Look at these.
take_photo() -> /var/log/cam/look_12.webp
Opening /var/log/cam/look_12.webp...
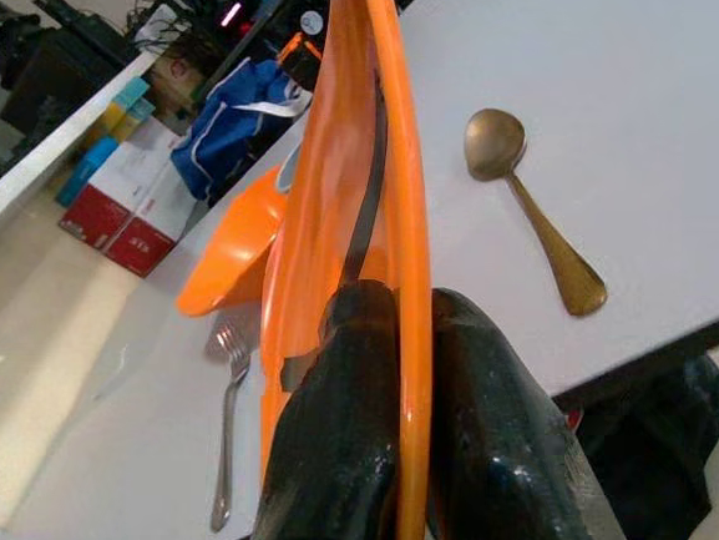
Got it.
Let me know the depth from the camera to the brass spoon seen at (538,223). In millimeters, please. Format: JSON {"estimate_mm": 252}
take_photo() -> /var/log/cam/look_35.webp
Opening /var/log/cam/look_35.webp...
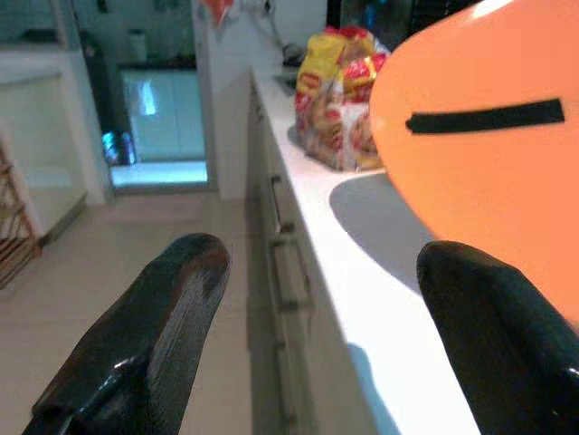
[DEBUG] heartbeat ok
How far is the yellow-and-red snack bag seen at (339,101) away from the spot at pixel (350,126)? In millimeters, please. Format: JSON {"estimate_mm": 28}
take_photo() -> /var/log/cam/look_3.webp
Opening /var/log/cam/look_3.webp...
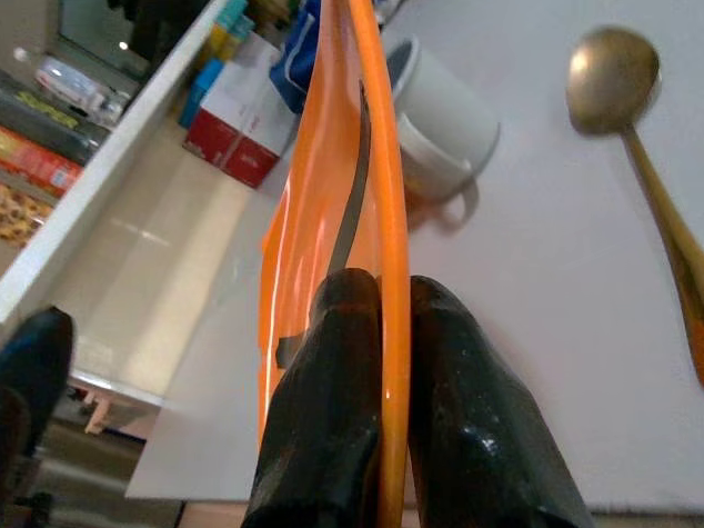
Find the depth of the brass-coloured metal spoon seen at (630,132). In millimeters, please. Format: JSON {"estimate_mm": 190}
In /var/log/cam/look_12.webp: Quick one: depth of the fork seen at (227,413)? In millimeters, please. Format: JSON {"estimate_mm": 395}
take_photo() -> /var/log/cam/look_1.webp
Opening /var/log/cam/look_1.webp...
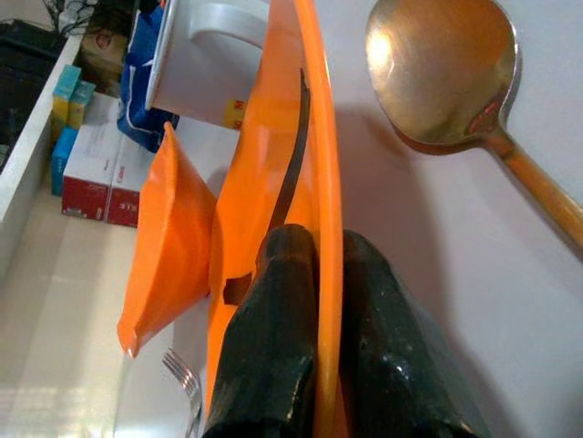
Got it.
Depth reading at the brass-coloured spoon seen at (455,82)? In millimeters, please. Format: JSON {"estimate_mm": 102}
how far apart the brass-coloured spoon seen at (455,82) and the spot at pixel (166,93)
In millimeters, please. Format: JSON {"estimate_mm": 148}
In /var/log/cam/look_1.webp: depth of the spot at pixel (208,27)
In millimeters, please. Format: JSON {"estimate_mm": 182}
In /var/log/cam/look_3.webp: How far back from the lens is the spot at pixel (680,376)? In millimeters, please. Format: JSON {"estimate_mm": 133}
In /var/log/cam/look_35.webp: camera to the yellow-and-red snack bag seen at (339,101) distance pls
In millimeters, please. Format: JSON {"estimate_mm": 378}
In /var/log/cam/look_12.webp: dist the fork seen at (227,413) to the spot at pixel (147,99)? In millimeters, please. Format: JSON {"estimate_mm": 977}
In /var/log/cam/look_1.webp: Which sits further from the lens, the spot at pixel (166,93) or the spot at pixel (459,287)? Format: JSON {"estimate": "spot at pixel (166,93)"}
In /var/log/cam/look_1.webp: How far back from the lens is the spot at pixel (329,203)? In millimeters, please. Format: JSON {"estimate_mm": 64}
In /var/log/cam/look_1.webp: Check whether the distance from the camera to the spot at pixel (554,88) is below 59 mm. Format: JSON {"estimate": false}
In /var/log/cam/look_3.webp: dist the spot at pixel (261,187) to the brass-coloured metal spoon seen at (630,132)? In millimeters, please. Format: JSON {"estimate_mm": 853}
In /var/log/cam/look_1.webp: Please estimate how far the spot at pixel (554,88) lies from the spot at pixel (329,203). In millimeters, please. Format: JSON {"estimate_mm": 64}
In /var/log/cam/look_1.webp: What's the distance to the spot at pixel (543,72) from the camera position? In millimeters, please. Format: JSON {"estimate_mm": 87}
